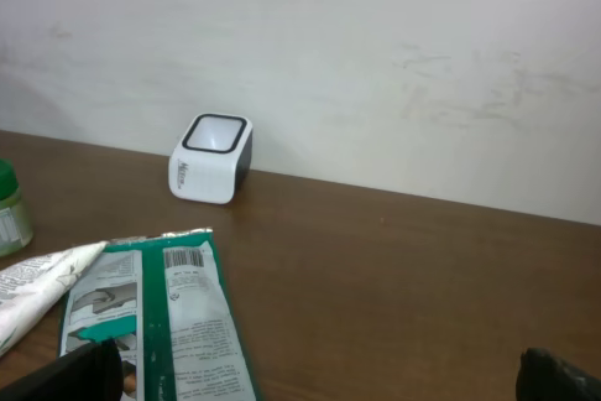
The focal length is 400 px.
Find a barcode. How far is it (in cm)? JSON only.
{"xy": [179, 258], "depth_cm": 39.9}
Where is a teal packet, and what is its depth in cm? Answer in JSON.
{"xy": [146, 301], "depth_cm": 33.9}
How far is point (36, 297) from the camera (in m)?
0.311
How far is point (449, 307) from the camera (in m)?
0.393
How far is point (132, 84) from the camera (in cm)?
64.1
